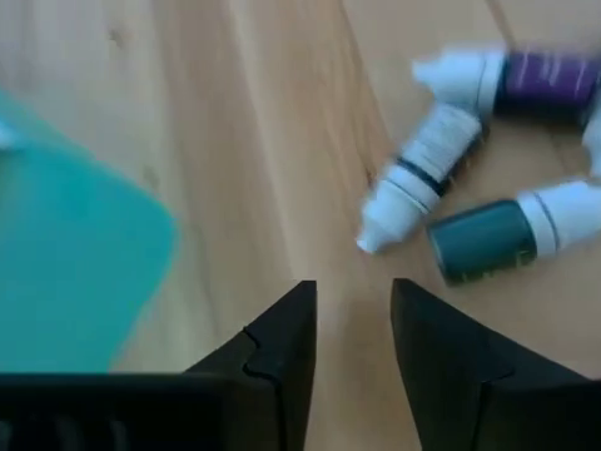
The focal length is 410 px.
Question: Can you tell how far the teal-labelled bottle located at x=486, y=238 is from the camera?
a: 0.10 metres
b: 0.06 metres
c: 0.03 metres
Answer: a

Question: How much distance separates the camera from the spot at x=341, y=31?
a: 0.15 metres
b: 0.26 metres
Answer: a

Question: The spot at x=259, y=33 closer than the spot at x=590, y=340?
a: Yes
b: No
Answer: b

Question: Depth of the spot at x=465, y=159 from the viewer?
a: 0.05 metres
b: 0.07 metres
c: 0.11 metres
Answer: c

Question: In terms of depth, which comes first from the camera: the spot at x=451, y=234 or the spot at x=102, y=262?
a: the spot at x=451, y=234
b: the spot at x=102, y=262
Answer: a

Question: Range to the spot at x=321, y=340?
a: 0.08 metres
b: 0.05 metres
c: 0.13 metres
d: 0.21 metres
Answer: c

